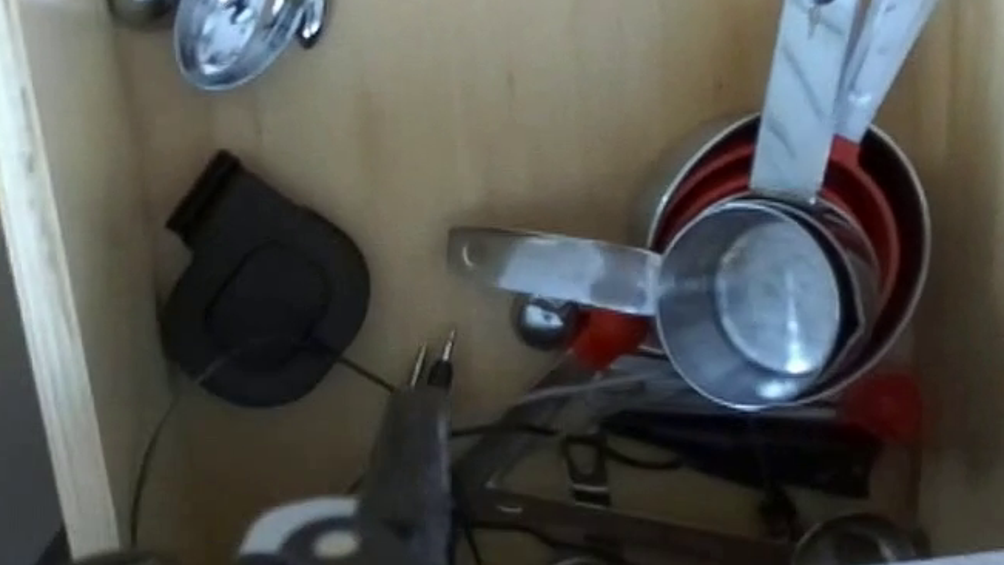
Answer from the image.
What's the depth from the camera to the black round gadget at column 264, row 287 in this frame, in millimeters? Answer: About 343 millimeters
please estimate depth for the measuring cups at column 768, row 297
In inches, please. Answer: About 12.0 inches
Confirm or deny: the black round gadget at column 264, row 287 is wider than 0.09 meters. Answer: No
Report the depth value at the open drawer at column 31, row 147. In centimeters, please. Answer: About 25.4 centimeters
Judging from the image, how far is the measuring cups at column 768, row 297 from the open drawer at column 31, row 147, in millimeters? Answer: About 187 millimeters
